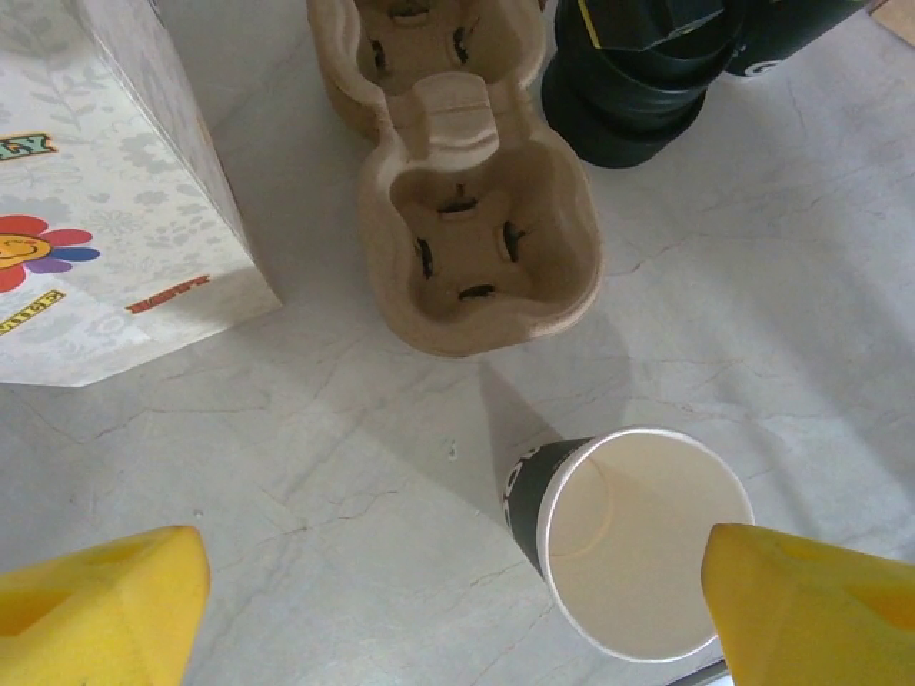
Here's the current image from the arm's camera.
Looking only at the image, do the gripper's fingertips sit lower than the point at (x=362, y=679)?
No.
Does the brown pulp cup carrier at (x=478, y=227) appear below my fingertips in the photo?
No.
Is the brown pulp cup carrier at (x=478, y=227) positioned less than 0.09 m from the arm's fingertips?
No.
